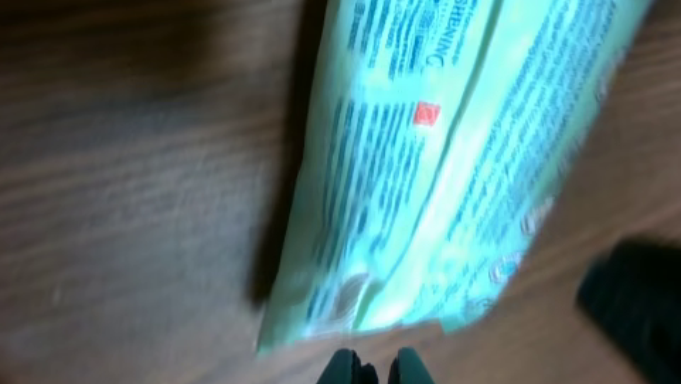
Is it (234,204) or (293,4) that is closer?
(293,4)

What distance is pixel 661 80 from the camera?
14.9cm

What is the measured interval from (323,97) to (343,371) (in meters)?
0.053

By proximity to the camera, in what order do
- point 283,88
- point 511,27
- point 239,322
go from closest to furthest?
point 511,27, point 283,88, point 239,322

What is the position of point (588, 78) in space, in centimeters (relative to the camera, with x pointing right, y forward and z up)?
(5.4, 9.8, 2.5)

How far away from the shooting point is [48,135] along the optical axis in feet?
0.325

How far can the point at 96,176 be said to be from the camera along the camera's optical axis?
0.350 feet

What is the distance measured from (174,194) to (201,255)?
0.020 meters

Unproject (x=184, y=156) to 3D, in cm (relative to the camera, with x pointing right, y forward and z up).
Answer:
(-3.7, 11.1, 0.8)

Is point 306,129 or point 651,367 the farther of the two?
point 306,129

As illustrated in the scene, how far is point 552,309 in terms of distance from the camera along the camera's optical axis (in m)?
0.202

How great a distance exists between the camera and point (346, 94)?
3.56 inches

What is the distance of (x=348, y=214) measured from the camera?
0.343 feet

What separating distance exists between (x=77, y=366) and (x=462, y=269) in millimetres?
112

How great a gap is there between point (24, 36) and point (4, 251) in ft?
0.167

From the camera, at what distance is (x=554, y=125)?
0.102 m

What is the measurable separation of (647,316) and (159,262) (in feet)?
0.378

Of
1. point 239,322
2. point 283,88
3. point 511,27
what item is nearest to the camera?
point 511,27

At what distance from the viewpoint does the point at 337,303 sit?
11.8 centimetres

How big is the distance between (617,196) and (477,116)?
0.113 meters

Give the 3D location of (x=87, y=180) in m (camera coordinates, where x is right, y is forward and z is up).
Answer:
(-0.057, 0.106, 0.002)

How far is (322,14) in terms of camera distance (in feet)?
0.341

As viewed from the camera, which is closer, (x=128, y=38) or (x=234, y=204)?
(x=128, y=38)
